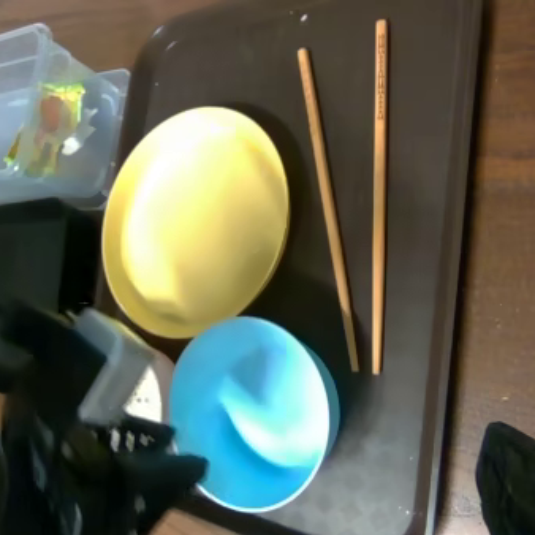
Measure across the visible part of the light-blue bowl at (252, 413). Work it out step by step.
Physical span ≈ 11.7 cm
Edge pixels: (210, 327), (297, 495)
Span in pixels = √((297 − 210)² + (495 − 327)²) = 189 px
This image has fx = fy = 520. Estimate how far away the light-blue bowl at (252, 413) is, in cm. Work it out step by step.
Distance = focal length × physical span ÷ span in pixels = 520 × 11.7 ÷ 189 = 32.2 cm
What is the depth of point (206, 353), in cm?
34.6
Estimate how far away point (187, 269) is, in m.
0.416
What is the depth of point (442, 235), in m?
0.308
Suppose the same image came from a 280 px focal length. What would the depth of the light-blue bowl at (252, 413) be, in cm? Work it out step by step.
Distance = focal length × physical span ÷ span in pixels = 280 × 11.7 ÷ 189 = 17.3 cm
